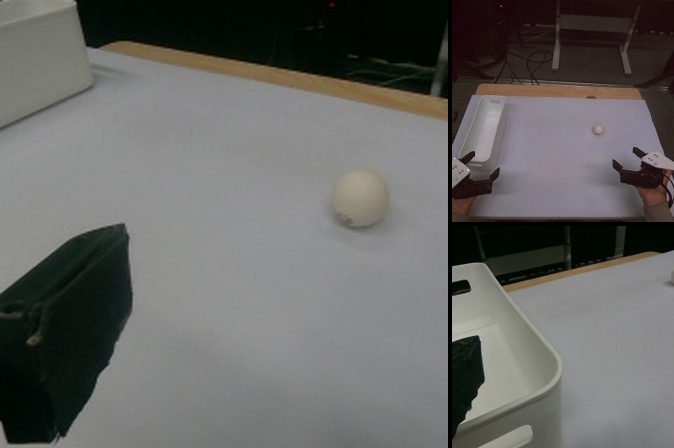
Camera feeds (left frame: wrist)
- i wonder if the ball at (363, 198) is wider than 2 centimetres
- yes
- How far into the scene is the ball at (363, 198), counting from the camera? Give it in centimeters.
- roughly 27.0 centimetres
